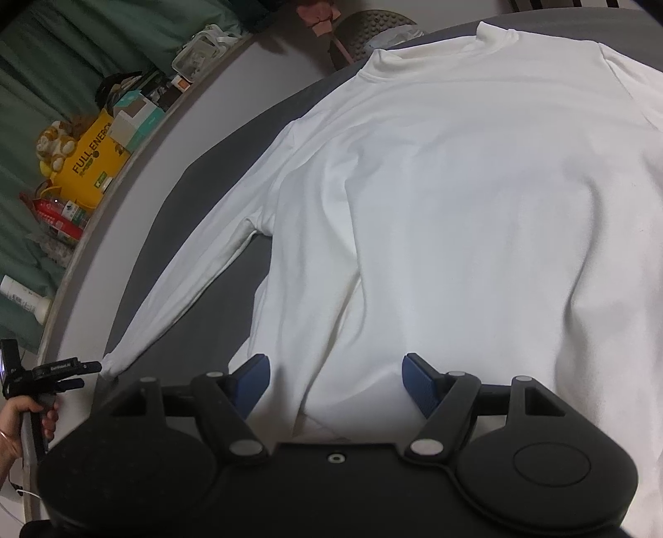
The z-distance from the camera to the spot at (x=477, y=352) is 143 millimetres.
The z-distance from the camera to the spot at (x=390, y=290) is 185 millimetres.
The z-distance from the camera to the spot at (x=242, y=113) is 915 millimetres.
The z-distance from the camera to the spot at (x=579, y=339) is 112 millimetres.
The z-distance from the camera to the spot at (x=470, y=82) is 236 millimetres.
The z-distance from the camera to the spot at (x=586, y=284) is 119 millimetres.
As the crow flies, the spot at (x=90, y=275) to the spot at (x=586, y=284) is 770 millimetres.
